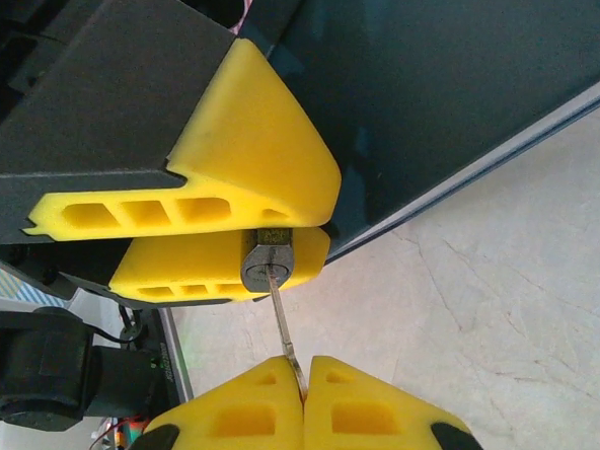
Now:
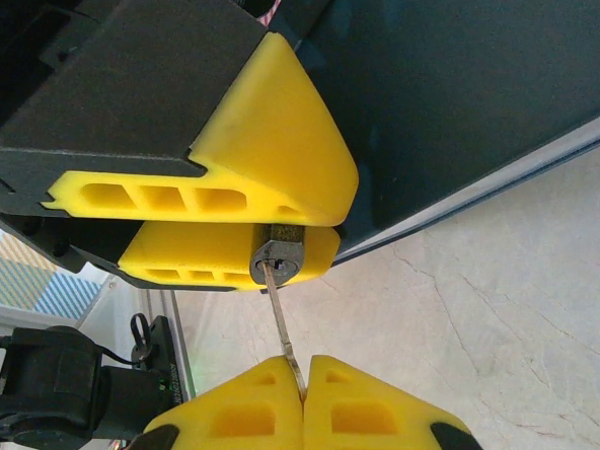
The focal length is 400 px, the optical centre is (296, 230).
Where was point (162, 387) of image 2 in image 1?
[153, 365]
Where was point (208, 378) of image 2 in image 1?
[199, 356]
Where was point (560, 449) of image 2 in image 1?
[535, 391]
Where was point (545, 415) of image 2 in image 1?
[522, 362]
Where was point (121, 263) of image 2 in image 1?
moved
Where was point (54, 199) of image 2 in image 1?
moved
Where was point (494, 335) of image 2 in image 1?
[475, 294]
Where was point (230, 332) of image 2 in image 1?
[220, 309]
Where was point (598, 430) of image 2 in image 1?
[568, 370]
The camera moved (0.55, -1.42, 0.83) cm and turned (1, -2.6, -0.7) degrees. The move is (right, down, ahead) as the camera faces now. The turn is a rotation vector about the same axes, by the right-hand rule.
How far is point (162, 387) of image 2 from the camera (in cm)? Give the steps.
Same point in image 1: (153, 365)
Lens distortion: small
Corrected for the turn = (153, 365) rotated by (-1, 2.6, 0.7) degrees = (171, 369)
Parallax in y = 369 - 387 = -18 px
Pixels from centre = 369 - 230 = 139 px
Depth = (focal length * move down - pixels from centre * move ahead) / parallax = (400 * (-1.42) - 139 * 0.83) / (-18) = (-568 - 115.37) / (-18) = -683.37 / (-18) = 38.0 cm
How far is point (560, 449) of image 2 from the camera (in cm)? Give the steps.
Same point in image 1: (535, 391)
Lens distortion: small
Corrected for the turn = (535, 391) rotated by (-1, 2.6, 0.7) degrees = (560, 407)
Parallax in y = 407 - 449 = -42 px
Pixels from centre = 407 - 230 = 177 px
Depth = (focal length * move down - pixels from centre * move ahead) / parallax = (400 * (-1.42) - 177 * 0.83) / (-42) = (-568 - 146.91) / (-42) = -714.91 / (-42) = 17.0 cm
